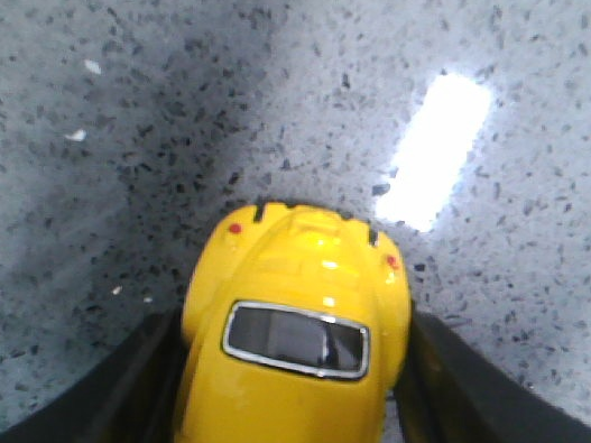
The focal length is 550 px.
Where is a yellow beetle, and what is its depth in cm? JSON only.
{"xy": [298, 311], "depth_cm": 9.7}
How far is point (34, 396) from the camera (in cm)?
13.9
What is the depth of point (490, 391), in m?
0.084
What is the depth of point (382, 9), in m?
0.121
